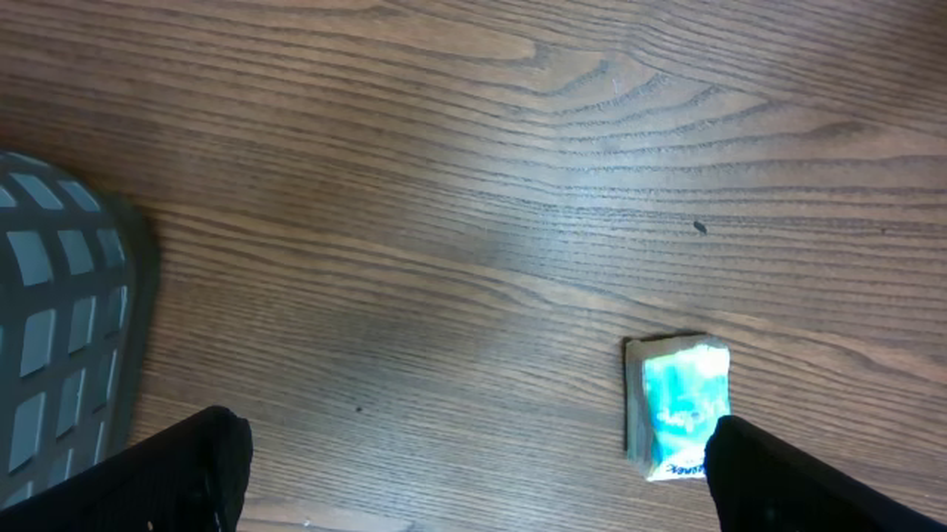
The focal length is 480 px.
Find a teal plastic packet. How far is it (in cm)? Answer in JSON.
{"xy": [675, 367], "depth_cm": 24.9}
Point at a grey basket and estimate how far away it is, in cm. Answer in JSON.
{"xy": [77, 244], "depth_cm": 18.4}
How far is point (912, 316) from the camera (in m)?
0.28
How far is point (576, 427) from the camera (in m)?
0.28
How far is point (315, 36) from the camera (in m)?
0.25
